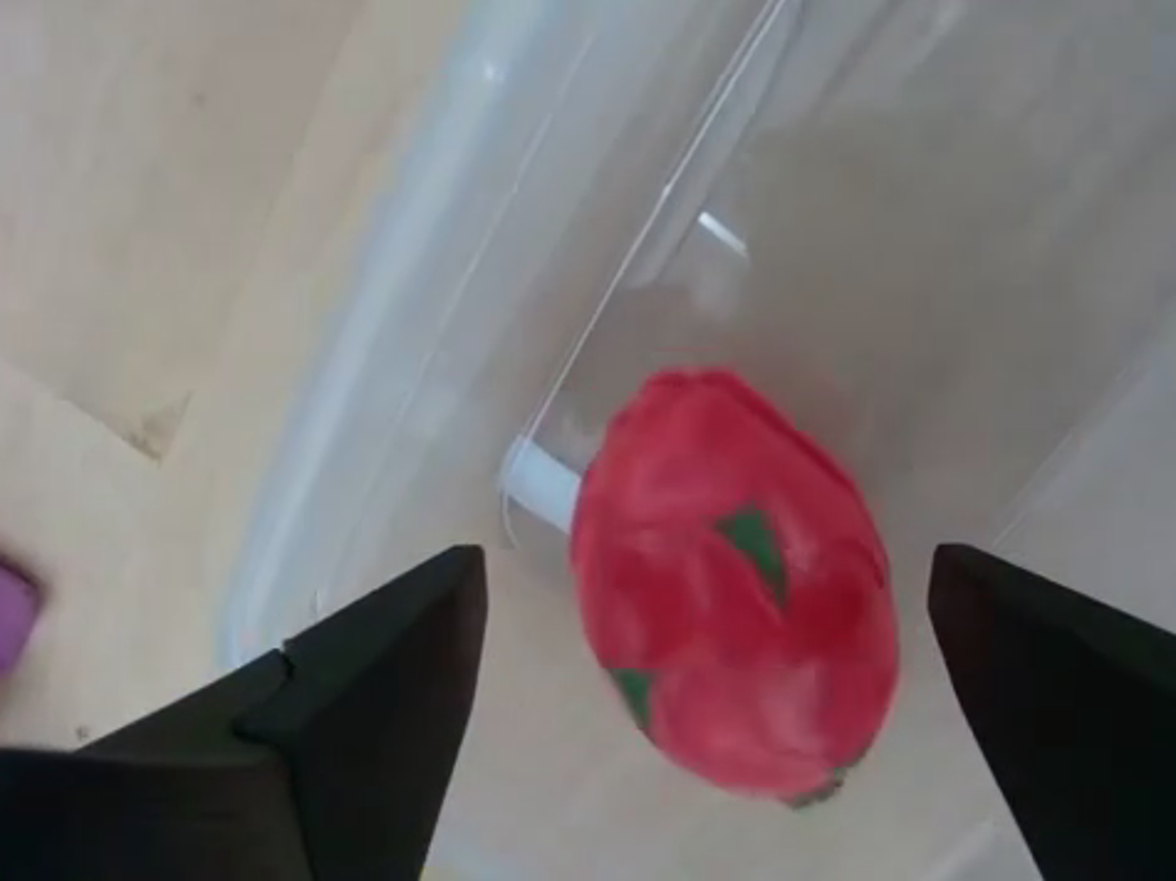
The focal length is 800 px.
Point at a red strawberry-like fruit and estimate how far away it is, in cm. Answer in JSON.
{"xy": [736, 590], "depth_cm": 10.4}
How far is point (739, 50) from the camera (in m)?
0.127
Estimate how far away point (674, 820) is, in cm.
17.6
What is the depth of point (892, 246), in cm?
13.2
